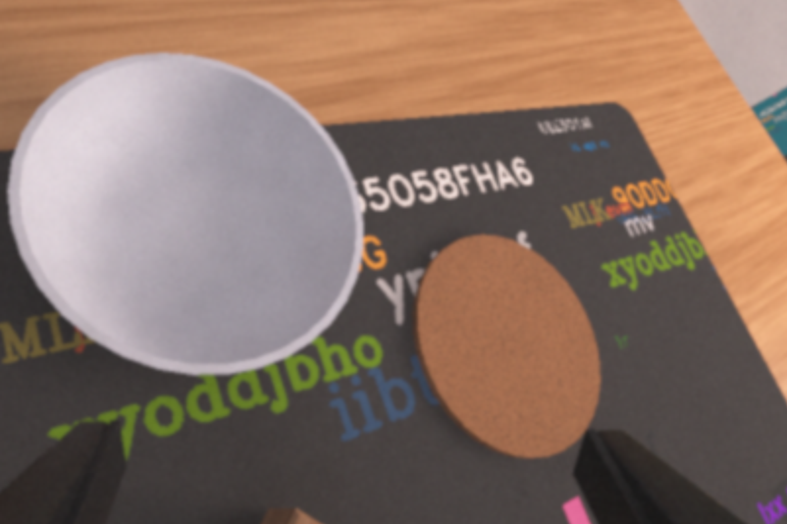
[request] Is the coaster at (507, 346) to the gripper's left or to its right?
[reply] Right.
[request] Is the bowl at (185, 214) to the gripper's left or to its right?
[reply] Left.
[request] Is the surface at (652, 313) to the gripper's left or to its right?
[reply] Right.
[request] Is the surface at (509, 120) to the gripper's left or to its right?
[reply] Right.
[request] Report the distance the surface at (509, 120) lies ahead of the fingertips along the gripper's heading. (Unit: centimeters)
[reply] Approx. 24.0 centimeters.
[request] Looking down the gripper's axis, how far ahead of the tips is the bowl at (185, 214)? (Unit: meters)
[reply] Approx. 0.119 meters.
